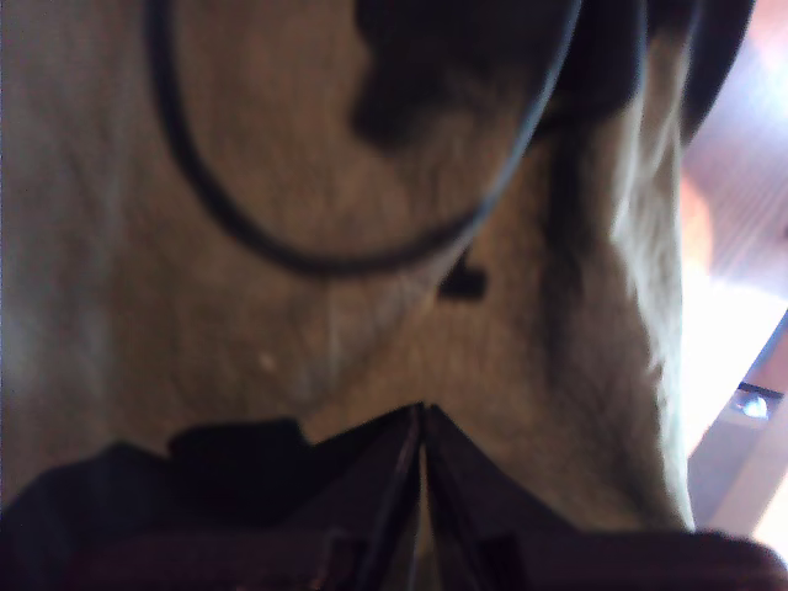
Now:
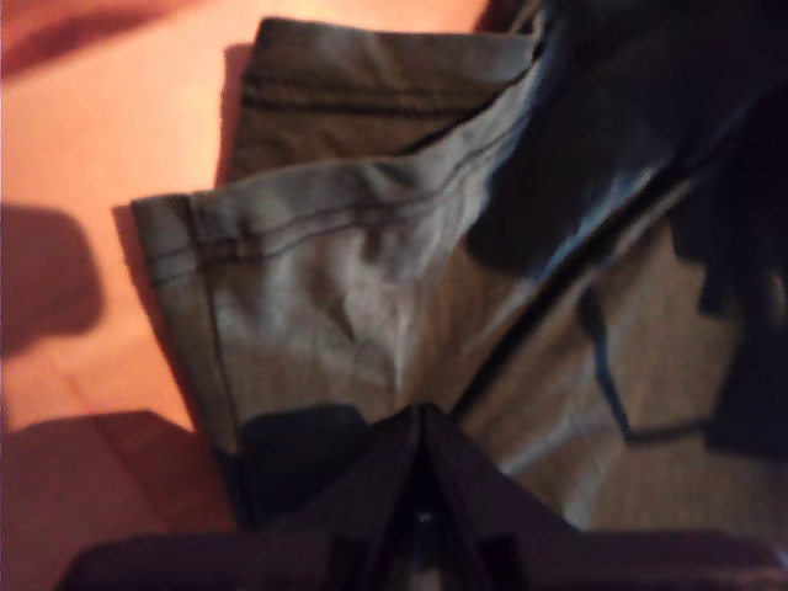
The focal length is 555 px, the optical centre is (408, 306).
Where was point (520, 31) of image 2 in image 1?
out of view
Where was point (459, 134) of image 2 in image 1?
out of view
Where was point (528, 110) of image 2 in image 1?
out of view
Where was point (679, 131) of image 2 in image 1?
out of view
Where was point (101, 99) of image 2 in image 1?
out of view
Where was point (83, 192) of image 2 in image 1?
out of view
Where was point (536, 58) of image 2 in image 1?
out of view
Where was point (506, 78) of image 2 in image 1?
out of view
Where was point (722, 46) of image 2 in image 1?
out of view
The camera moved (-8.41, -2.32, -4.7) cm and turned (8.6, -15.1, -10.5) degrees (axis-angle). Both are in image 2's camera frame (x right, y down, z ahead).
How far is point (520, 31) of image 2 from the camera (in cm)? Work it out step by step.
Match in image 1: out of view, so can't triangulate
Depth by eye ≈ 12.9 cm
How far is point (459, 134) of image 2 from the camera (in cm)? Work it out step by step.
Match in image 1: out of view, so can't triangulate
Depth by eye ≈ 12.6 cm
